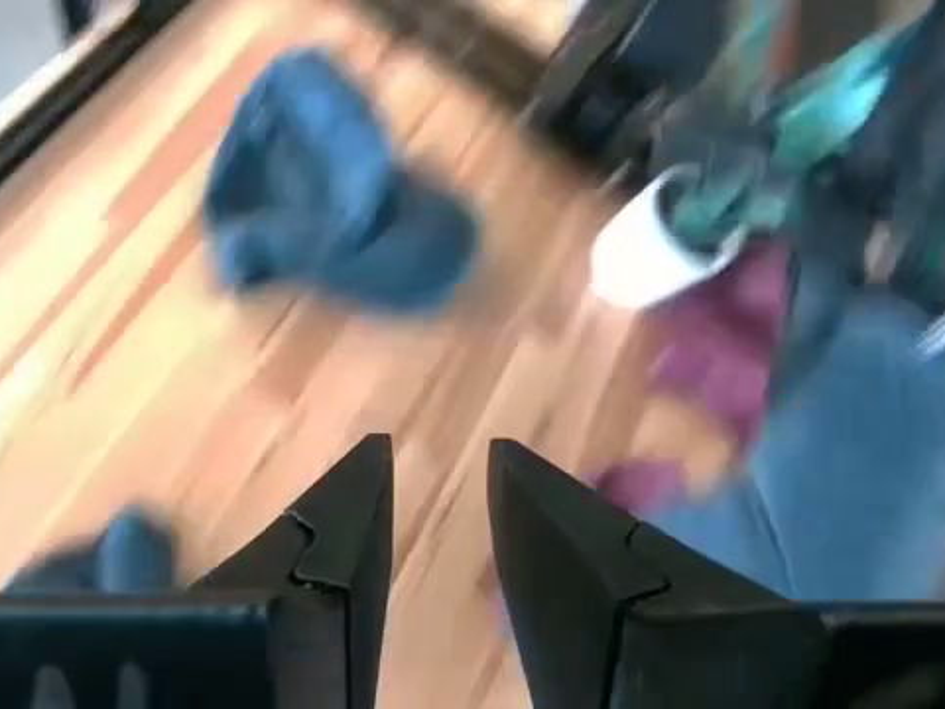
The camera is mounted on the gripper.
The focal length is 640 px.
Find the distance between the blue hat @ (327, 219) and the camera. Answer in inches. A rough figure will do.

I'd estimate 19 inches.

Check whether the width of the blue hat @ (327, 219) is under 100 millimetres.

no

